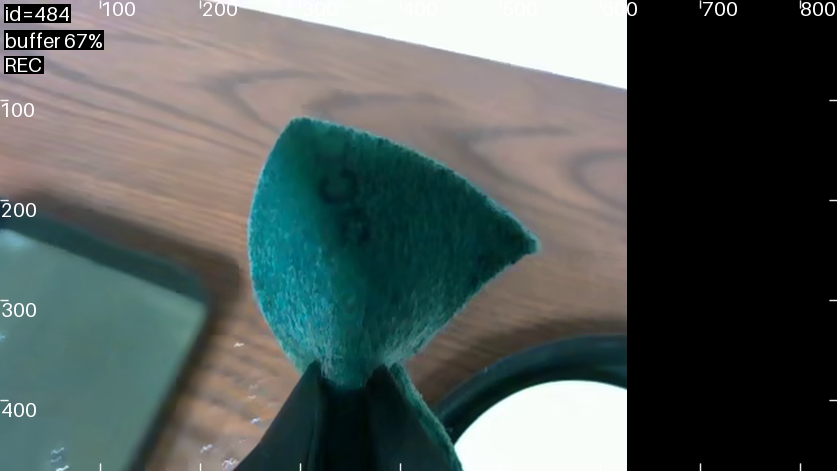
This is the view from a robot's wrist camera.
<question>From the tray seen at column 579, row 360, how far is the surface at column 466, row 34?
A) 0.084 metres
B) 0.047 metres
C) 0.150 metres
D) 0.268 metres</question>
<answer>D</answer>
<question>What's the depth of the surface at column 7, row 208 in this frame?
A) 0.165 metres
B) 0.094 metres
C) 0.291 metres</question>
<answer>C</answer>
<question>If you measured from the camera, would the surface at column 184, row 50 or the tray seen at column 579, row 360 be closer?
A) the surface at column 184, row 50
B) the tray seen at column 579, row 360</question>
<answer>B</answer>
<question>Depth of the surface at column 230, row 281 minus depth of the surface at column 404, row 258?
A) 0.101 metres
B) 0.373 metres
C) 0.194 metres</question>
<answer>C</answer>
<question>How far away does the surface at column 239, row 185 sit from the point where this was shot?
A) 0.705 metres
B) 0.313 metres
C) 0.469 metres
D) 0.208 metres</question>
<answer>B</answer>
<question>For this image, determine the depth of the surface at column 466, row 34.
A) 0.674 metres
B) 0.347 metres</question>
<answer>B</answer>
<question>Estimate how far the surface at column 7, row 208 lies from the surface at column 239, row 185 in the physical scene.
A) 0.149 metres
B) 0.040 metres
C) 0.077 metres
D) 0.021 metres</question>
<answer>A</answer>
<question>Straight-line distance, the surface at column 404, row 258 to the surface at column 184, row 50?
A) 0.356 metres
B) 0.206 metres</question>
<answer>A</answer>
